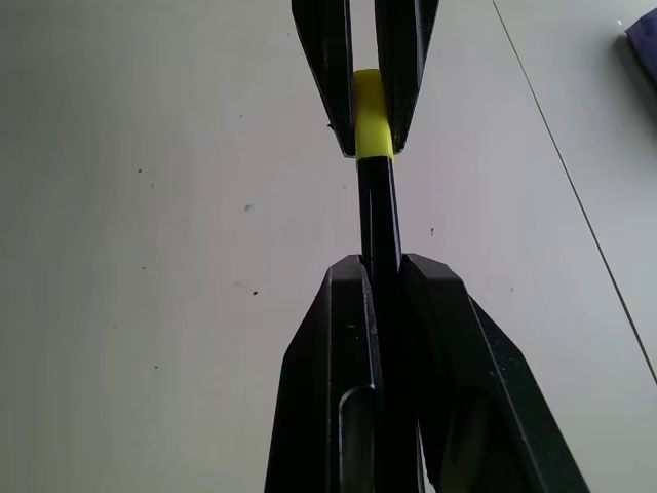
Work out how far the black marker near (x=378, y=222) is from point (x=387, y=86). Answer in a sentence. The real-world distance between the black marker near (x=378, y=222) and point (x=387, y=86) is approximately 37 millimetres.
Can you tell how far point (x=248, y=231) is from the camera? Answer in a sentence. Measured from the camera, point (x=248, y=231) is 191 millimetres away.
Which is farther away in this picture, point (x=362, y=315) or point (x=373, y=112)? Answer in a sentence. Between point (x=373, y=112) and point (x=362, y=315), the one that lies farther from the camera is point (x=373, y=112).
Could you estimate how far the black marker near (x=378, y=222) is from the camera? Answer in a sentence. Relative to the camera, the black marker near (x=378, y=222) sits at a depth of 94 millimetres.
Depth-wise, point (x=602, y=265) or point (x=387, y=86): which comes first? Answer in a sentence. Comparing point (x=602, y=265) with point (x=387, y=86), the nearer to the camera is point (x=387, y=86).
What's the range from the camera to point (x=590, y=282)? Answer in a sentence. In this image, the depth of point (x=590, y=282) is roughly 221 millimetres.
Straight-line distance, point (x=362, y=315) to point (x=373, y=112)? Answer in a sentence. The direct distance between point (x=362, y=315) and point (x=373, y=112) works out to 58 millimetres.
